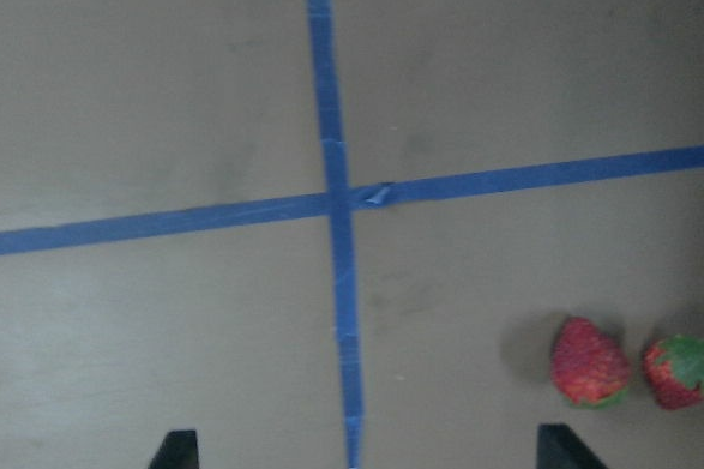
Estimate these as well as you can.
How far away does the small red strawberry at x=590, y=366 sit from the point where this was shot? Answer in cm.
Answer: Roughly 24.0 cm
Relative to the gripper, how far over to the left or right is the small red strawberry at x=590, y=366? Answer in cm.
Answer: Right by 10.3 cm
